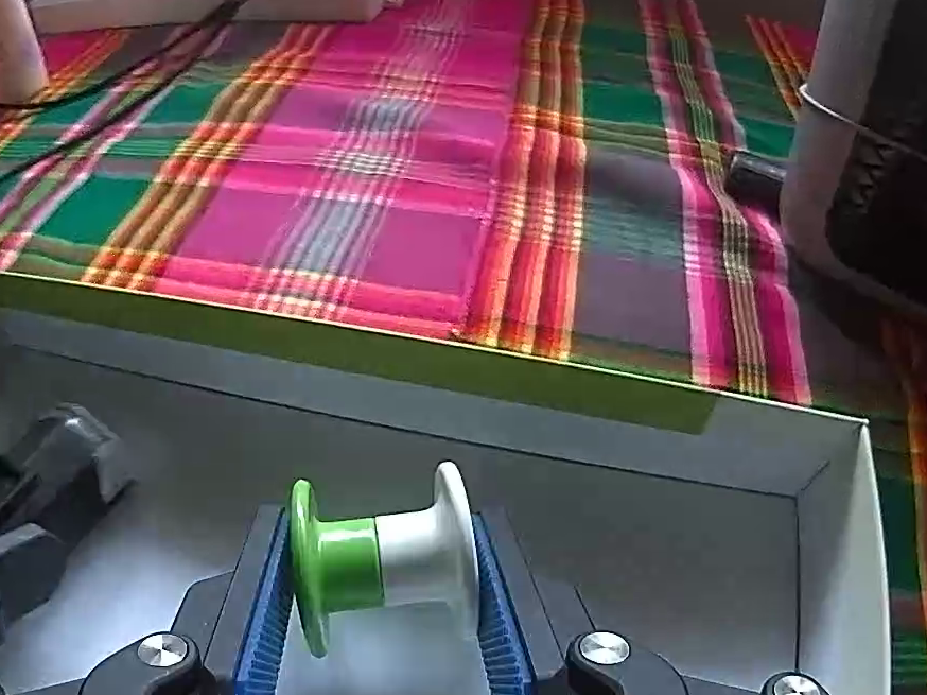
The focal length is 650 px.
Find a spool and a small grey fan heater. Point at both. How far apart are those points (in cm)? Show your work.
Spool: at (405, 557), depth ≈ 10.6 cm
Small grey fan heater: at (917, 174), depth ≈ 13.4 cm
Gap in the image plane ≈ 17.5 cm
Depth gap = 13.4 − 10.6 = 2.8 cm
Straight-line distance = √(gap in the image plane² + depth gap²) = √(17.5² + 2.8²) = 17.7 cm
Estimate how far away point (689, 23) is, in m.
0.324
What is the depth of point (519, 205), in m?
0.215
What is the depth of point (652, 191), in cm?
21.3
